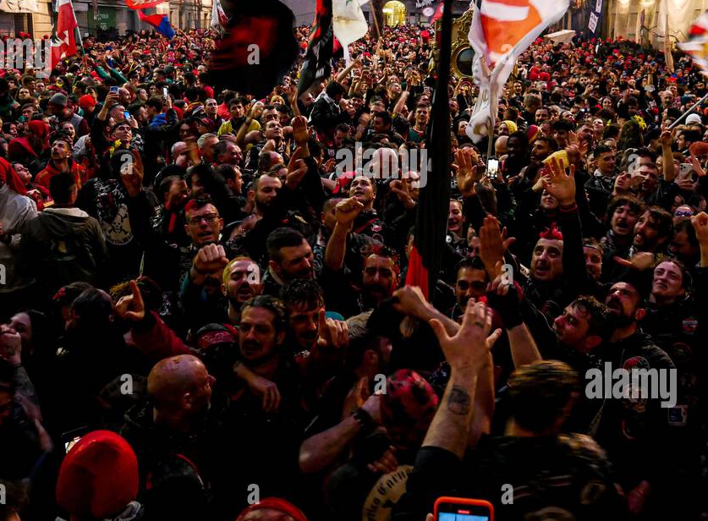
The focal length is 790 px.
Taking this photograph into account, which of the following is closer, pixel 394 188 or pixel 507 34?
pixel 507 34

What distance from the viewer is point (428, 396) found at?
2.81 metres

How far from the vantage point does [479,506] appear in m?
2.21

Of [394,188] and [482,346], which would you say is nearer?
[482,346]

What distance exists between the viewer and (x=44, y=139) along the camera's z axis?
8.50 meters

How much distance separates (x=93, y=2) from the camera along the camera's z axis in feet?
113

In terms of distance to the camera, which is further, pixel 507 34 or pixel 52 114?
pixel 52 114

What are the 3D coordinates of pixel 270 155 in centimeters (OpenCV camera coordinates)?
(-71, -90, 667)

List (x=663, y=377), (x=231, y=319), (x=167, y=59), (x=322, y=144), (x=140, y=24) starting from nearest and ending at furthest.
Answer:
1. (x=663, y=377)
2. (x=231, y=319)
3. (x=322, y=144)
4. (x=167, y=59)
5. (x=140, y=24)

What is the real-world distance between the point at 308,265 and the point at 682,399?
2045mm

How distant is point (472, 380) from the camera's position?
2.55 m

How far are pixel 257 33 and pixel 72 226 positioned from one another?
3.10 meters

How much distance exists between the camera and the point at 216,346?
12.4 ft

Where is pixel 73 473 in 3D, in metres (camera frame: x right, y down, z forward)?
(-0.86, 0.65, 2.50)

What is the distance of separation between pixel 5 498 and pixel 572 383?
1.86 metres

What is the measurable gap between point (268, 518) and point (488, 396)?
3.09 feet

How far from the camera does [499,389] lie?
3.55m

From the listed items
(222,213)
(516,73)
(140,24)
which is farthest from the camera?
(140,24)

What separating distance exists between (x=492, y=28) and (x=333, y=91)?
5941 mm

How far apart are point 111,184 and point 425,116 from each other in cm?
531

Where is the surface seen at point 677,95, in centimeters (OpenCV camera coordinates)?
(602, -307, 1421)

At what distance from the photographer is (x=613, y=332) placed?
145 inches

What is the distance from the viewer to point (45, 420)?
368cm
